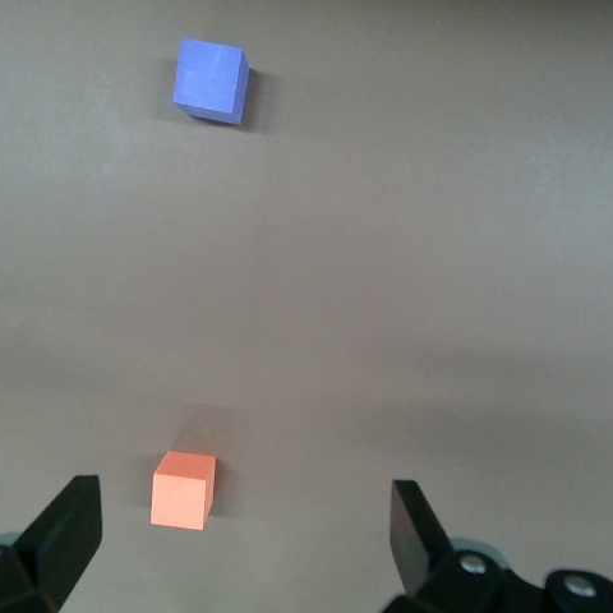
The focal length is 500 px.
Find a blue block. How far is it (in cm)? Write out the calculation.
Position in the image: (212, 70)
Edge pixels: (176, 75), (246, 87)
Size in the image = √((246 − 176)² + (87 − 75)²) = 71 px
True size ≈ 6.9 cm
Depth = focal length × true size / size in the image = 500 × 6.9 / 71 = 48.6 cm
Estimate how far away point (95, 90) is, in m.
0.53
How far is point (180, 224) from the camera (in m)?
0.56
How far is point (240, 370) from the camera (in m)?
0.59
